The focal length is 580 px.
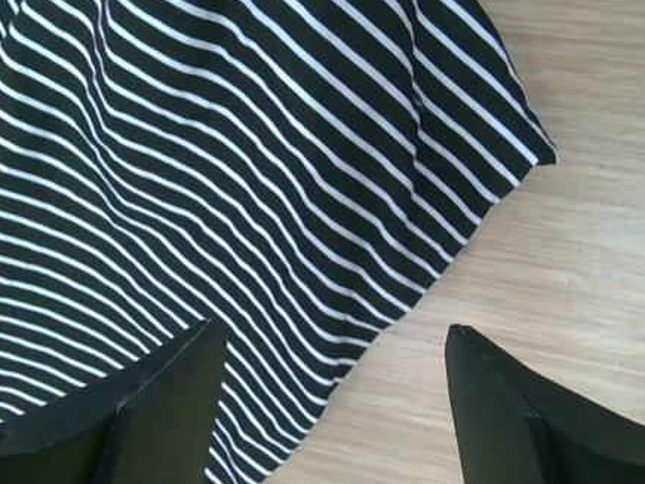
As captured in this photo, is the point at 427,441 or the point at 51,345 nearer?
the point at 427,441

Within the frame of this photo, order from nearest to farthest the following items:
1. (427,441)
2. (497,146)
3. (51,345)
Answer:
(497,146), (427,441), (51,345)

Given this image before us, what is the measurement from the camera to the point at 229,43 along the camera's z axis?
7.91 inches

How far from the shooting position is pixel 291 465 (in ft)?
0.904

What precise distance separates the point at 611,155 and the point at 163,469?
0.185 m

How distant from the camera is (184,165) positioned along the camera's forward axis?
0.226 m

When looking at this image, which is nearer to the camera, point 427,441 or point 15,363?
point 427,441

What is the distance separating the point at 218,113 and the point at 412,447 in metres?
0.165

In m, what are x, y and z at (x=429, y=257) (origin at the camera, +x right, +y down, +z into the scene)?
(0.041, 0.006, 0.224)

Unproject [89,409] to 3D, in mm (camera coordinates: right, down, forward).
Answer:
(-35, 25, 86)

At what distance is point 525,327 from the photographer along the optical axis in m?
0.230

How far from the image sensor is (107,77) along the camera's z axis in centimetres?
20.7

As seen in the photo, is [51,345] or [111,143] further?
[51,345]

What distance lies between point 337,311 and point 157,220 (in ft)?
0.274

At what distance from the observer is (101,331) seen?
0.277 meters

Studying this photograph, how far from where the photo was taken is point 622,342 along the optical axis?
8.71 inches

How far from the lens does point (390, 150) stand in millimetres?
203

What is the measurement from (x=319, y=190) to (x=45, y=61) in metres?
0.111

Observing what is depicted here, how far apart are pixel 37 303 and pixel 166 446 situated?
20.7 centimetres

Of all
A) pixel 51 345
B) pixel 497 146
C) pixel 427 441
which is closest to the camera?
pixel 497 146

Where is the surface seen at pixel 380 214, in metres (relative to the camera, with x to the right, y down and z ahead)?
(0.021, -0.010, 0.214)

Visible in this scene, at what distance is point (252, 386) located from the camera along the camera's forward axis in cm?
25.9

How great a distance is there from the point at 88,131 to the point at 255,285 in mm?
89
